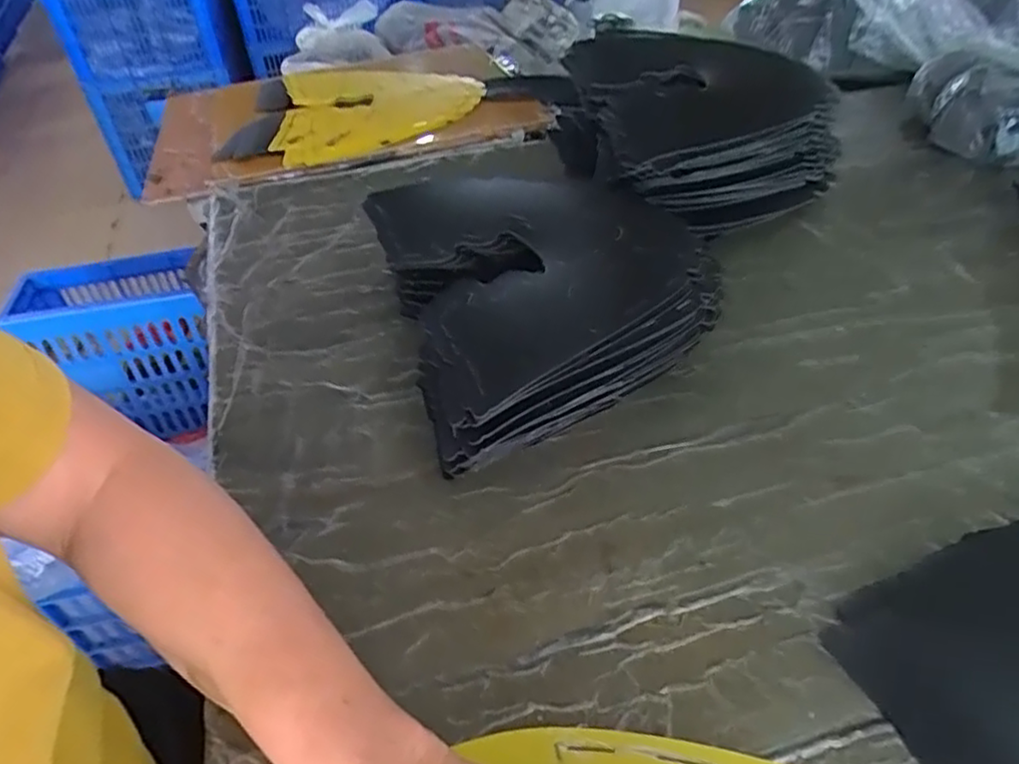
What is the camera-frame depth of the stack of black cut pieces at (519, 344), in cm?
51.2
